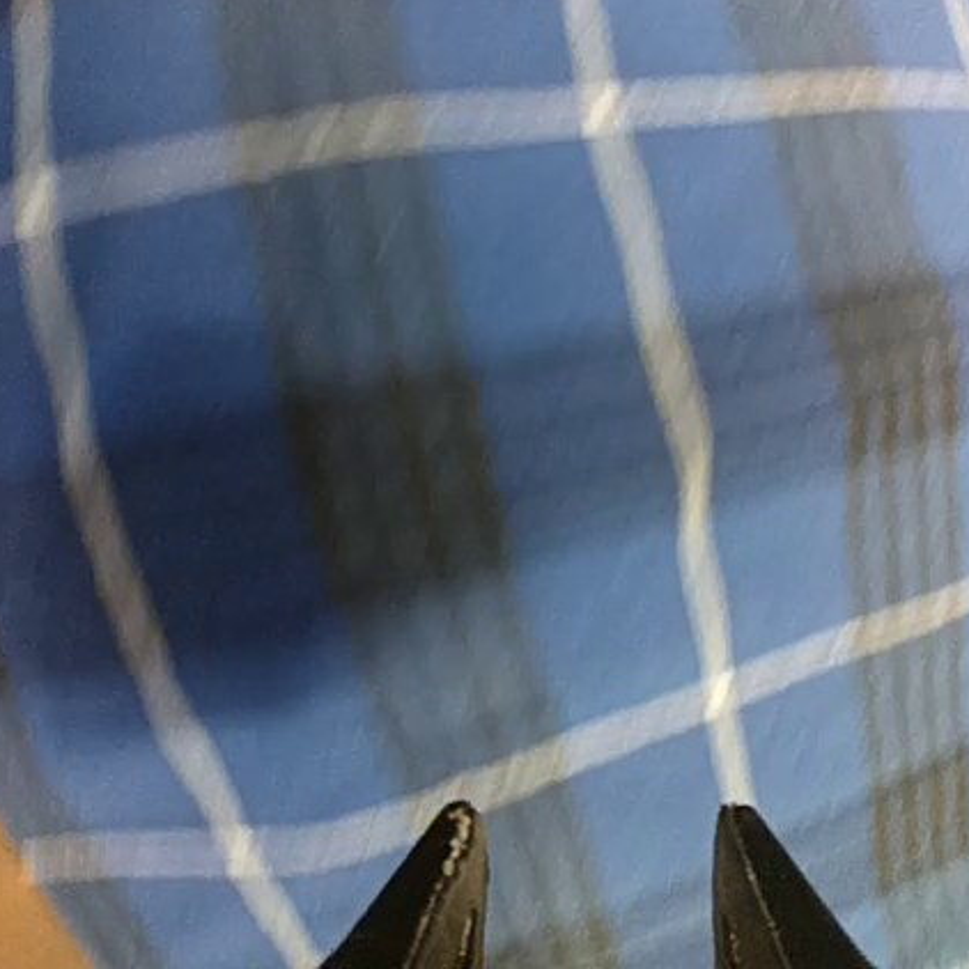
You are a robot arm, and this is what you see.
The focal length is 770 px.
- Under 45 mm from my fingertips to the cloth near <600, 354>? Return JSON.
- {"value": false}
